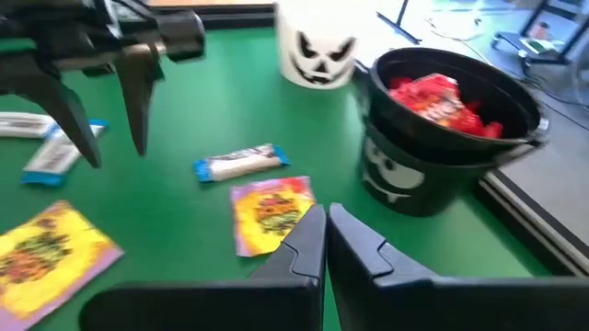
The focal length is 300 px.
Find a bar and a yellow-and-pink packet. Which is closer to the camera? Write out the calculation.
Bar: pixel (241, 163), depth ≈ 30.5 cm
Yellow-and-pink packet: pixel (269, 211), depth ≈ 26.5 cm
Compare the depths: 26.5 < 30.5
Closer to the camera: yellow-and-pink packet
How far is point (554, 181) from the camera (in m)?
1.696
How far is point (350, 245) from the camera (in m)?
0.073
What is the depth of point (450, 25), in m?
3.243
